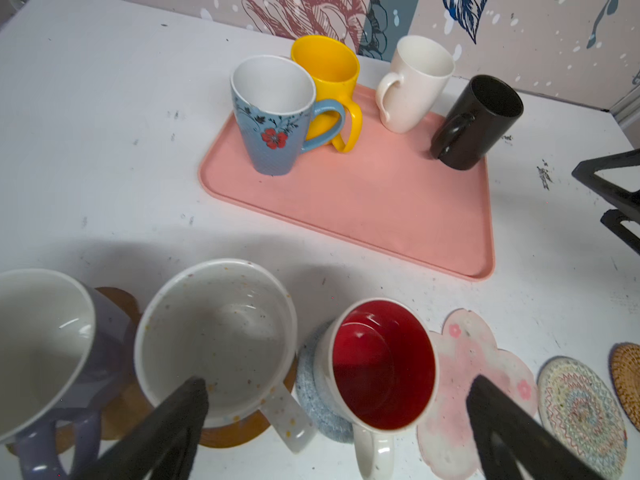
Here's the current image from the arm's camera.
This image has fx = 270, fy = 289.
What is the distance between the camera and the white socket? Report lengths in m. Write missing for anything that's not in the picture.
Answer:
missing
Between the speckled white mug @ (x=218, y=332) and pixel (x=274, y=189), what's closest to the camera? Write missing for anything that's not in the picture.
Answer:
the speckled white mug @ (x=218, y=332)
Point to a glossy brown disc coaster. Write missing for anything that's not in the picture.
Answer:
(x=235, y=437)
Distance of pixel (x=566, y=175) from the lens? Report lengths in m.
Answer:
about 0.455 m
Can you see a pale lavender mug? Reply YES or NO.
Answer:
YES
